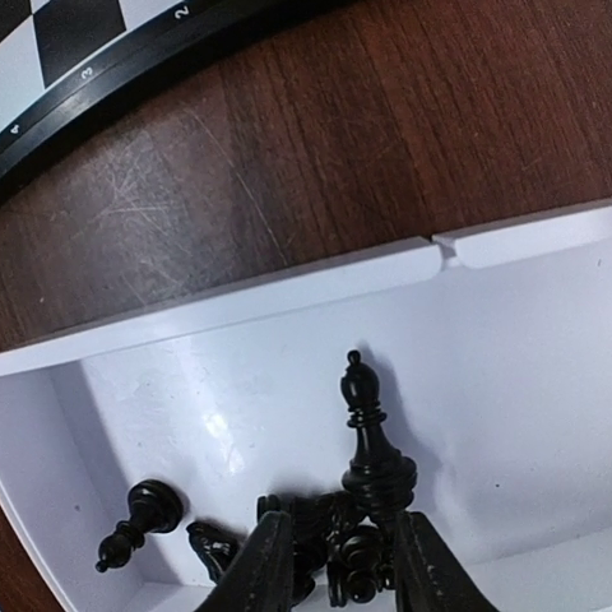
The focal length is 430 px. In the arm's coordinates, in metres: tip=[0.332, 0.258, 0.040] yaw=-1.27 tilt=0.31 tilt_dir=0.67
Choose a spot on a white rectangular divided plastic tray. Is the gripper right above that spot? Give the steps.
White rectangular divided plastic tray: at (532, 344)
Going straight down, the gripper lands at: (349, 501)
Error right in the picture ~ 0.048 m
Error up in the picture ~ 0.042 m
Picture right, in the arm's axes = (cos(yaw), sin(yaw)) = (cos(-1.27), sin(-1.27)) = (0.296, -0.955)
Picture up, in the arm's axes = (-sin(yaw), cos(yaw)) = (0.955, 0.296)
Move = error right * picture right + error up * picture up = 0.048 * (0.296, -0.955) + 0.042 * (0.955, 0.296) = (0.054, -0.033) m
Target = tip + move = (0.332, 0.258) + (0.054, -0.033) = (0.386, 0.225) m
Distance to move = sqrt(0.054**2 + (-0.033)**2) = 0.063 m
Lined up (within 0.02 m)? 0.063 >= 0.02, so no
